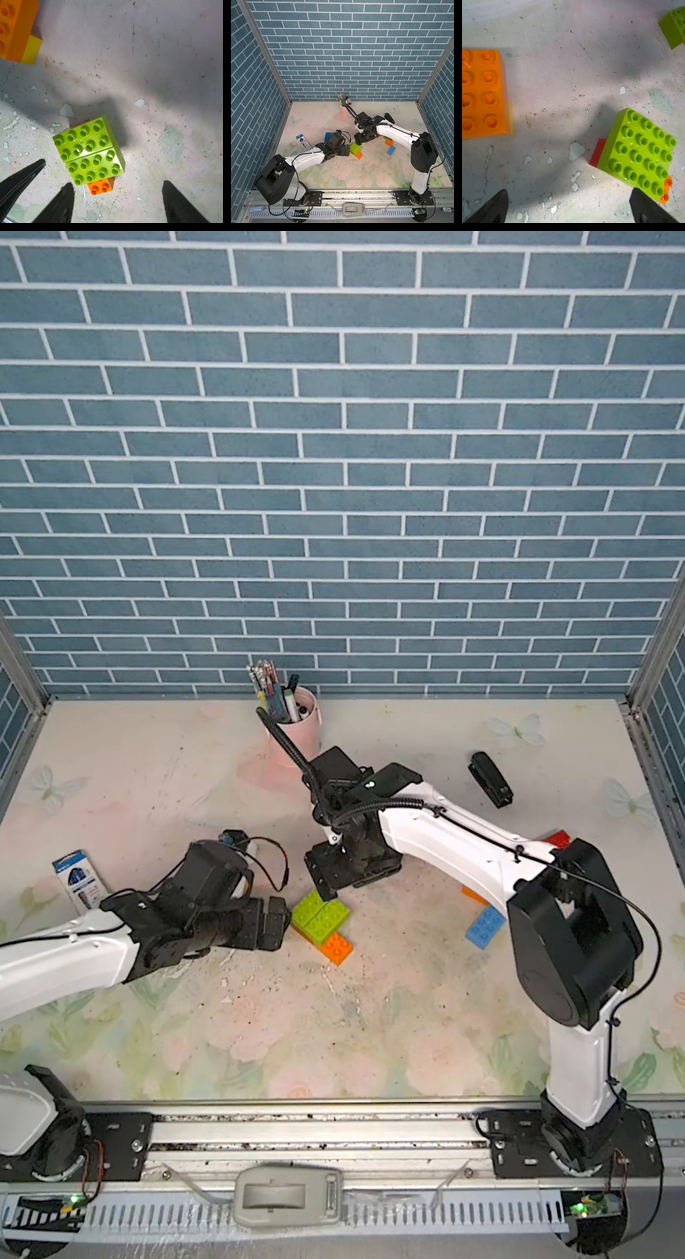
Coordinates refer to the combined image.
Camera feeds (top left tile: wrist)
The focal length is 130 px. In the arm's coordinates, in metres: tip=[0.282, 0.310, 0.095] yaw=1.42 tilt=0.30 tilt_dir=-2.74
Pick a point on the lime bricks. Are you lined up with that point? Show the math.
Lime bricks: pixel (89, 152)
Going straight down, the gripper lands at: (125, 141)
Offset right in the image ≈ -0.036 m
Offset up in the image ≈ 0.004 m
Image right, in the arm's axes = (cos(yaw), sin(yaw)) = (cos(1.42), sin(1.42)) = (0.150, 0.989)
Image up, in the arm's axes = (-sin(yaw), cos(yaw)) = (-0.989, 0.150)
Move = offset right * image right + offset up * image up = -0.036 * (0.150, 0.989) + 0.004 * (-0.989, 0.150) = (-0.009, -0.035) m
New position = tip + move = (0.282, 0.310) + (-0.009, -0.035) = (0.273, 0.275) m
Distance to move = sqrt((-0.009)^2 + (-0.035)^2) = 0.036 m
Lined up (within 0.02 m)? 0.036 >= 0.02, so no
